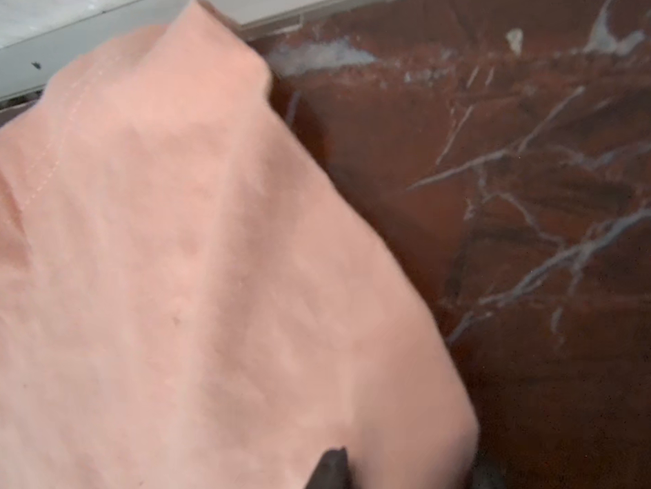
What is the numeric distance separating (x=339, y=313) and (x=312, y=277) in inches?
0.40

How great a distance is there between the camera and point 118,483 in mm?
137

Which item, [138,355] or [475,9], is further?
[138,355]

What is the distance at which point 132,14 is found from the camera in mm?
179

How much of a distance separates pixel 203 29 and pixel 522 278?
0.10 metres

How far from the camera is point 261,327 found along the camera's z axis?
0.375 feet

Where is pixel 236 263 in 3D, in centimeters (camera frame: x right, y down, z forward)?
(-2.0, 0.4, 11.5)

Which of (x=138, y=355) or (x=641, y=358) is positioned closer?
(x=641, y=358)

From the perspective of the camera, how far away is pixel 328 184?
11.2cm

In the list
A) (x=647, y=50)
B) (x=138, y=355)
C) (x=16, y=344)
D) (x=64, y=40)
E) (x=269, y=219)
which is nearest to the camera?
(x=647, y=50)

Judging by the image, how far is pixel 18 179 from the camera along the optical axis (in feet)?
0.52

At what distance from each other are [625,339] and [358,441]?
0.06m

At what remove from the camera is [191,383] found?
12.0 cm

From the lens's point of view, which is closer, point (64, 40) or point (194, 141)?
point (194, 141)

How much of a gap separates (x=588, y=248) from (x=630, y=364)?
0.02 meters

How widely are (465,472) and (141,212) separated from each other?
0.10 meters

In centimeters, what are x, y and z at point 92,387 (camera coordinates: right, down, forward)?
(-6.2, 3.6, 14.3)

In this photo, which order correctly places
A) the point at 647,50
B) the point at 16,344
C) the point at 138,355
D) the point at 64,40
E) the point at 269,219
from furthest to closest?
1. the point at 64,40
2. the point at 16,344
3. the point at 138,355
4. the point at 269,219
5. the point at 647,50

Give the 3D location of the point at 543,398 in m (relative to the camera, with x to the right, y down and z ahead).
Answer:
(0.044, 0.029, 0.091)

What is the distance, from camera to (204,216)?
124 mm

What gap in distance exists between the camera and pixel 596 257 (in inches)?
3.38

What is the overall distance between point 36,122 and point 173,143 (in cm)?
5.3

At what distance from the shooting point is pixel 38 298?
6.05 inches
